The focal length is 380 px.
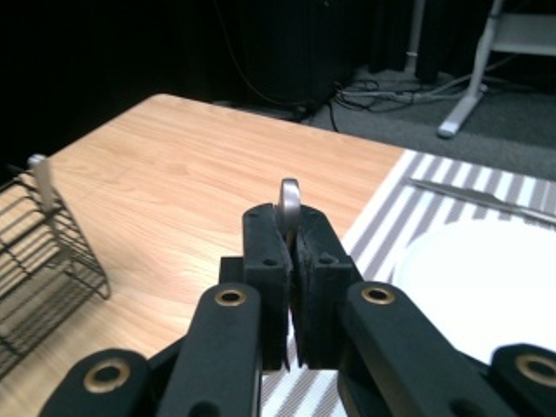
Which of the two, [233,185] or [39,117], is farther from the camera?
[39,117]

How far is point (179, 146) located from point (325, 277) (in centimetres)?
53.9

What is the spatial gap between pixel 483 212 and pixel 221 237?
28.9cm

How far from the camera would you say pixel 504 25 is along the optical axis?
171.3cm

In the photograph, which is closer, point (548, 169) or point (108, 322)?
point (108, 322)

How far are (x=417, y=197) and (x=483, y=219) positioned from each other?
0.232 feet

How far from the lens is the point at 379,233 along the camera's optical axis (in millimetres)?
414

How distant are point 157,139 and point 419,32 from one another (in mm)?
1947

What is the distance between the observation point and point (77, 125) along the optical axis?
4.603 ft

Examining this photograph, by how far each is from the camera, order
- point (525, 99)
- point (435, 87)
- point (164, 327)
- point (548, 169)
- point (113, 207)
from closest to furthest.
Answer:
1. point (164, 327)
2. point (113, 207)
3. point (548, 169)
4. point (525, 99)
5. point (435, 87)

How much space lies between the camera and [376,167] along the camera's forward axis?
19.72 inches

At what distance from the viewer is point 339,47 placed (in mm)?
1871

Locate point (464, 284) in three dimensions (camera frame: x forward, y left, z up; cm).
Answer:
(35.6, -16.9, -6.9)

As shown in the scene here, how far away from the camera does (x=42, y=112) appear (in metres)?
1.281

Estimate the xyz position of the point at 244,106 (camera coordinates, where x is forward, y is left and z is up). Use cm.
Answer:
(182.8, 16.7, 49.4)

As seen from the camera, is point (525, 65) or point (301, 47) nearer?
point (301, 47)

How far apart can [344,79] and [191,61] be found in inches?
33.82

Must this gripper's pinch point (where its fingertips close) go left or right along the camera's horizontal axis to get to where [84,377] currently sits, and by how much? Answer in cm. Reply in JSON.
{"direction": "left", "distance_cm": 2.7}

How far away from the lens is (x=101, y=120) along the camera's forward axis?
4.843ft

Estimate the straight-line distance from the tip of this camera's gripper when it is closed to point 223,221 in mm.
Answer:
339

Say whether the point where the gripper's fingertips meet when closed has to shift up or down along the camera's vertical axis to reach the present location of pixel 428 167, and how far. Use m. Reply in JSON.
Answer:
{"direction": "up", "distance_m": 0.058}

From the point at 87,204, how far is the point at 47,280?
13.1cm

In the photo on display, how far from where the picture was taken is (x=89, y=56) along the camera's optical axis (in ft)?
4.421

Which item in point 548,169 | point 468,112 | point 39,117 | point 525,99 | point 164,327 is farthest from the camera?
point 525,99

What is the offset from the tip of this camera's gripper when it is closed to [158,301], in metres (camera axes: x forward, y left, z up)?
(0.253, 0.118, -0.086)

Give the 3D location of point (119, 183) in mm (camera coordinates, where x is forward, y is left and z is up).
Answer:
(518, 225, 36)

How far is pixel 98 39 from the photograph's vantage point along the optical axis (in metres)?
1.350
